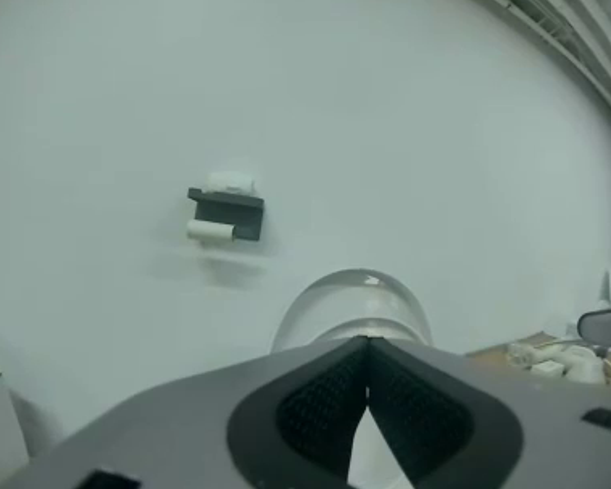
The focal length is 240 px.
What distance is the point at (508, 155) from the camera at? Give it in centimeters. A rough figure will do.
75 cm.
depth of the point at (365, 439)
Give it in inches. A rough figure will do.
17 in.
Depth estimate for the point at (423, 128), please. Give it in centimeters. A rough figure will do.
69 cm.
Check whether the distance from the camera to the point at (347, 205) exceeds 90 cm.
Nope.
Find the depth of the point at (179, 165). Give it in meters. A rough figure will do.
0.60 m.
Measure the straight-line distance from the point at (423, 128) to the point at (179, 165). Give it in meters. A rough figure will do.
0.75 m.
